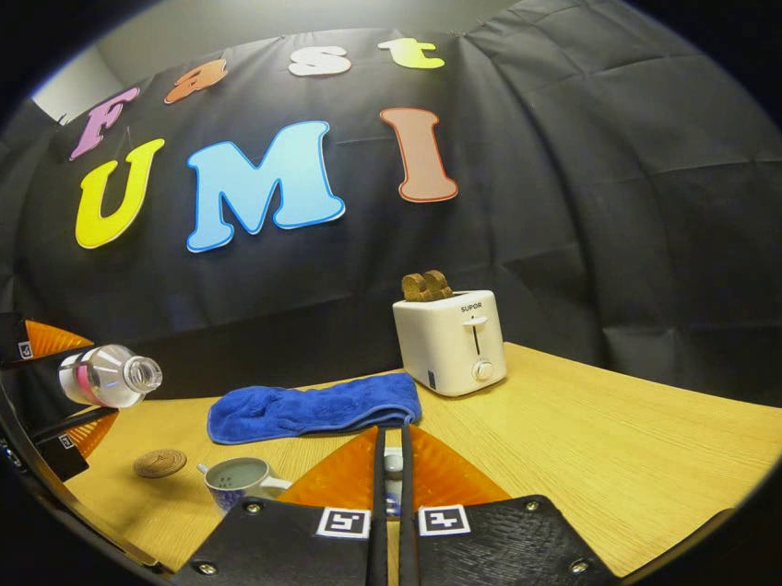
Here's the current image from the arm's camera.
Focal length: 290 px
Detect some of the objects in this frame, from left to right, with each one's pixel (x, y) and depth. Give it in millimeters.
white cup: [230, 481], 171 mm
blue towel: [254, 414], 402 mm
colorful letter cutout: [293, 162], 593 mm
colorful letter cutout: [426, 180], 673 mm
white toaster: [453, 345], 405 mm

